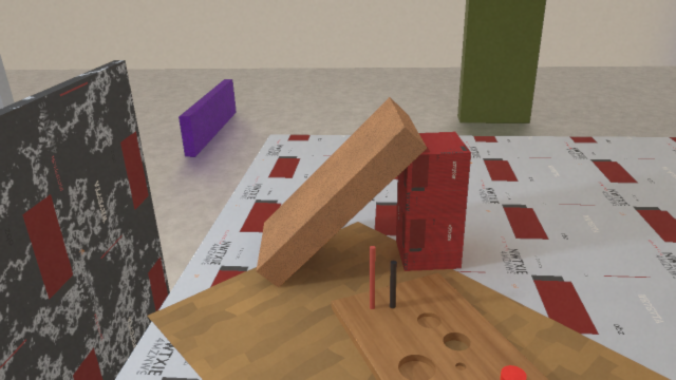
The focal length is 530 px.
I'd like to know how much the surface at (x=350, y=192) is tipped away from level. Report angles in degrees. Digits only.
90
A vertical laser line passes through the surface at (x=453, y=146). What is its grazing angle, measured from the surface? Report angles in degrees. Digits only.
90
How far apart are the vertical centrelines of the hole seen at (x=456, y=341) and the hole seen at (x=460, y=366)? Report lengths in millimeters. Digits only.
29
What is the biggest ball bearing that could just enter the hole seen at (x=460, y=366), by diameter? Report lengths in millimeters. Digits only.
8
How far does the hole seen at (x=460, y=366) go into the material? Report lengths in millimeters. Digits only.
3
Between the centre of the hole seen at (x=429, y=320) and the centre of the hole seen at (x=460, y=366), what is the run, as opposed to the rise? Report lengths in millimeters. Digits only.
59
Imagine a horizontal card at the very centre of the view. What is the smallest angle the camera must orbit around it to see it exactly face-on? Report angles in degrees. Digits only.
65
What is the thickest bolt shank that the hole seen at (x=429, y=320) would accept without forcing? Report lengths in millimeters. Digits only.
21
